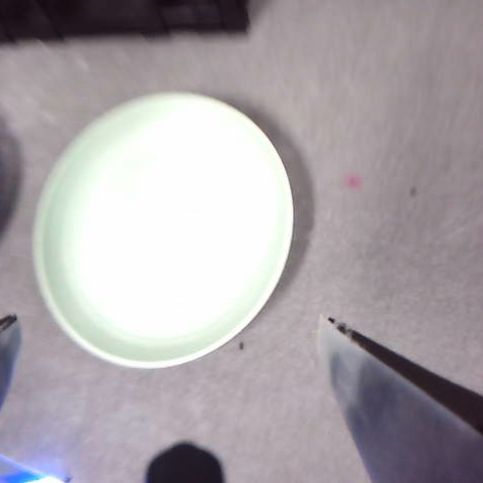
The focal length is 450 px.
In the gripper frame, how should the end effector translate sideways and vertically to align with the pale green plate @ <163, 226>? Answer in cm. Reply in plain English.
To line the gripper up with the pale green plate @ <163, 226> in its own frame, it should move 1.1 centimetres to the left and 4.5 centimetres down.
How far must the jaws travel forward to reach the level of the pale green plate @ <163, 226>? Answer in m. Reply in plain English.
Along the gripper's pointing direction, the pale green plate @ <163, 226> lies ahead of the fingertips by 0.214 metres.
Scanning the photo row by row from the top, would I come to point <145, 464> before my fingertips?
No.
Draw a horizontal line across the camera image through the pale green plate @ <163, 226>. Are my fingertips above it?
No.
